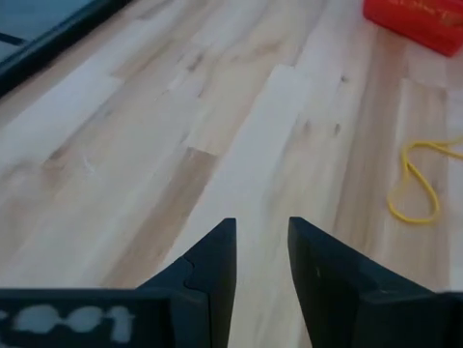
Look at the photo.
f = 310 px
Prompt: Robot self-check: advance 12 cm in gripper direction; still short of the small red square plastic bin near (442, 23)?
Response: Yes.

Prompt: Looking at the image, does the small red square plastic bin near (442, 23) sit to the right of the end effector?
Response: Yes.

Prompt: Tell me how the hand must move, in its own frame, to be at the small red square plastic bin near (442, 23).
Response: 21.3 cm right, 9.8 cm up, 27.9 cm forward.

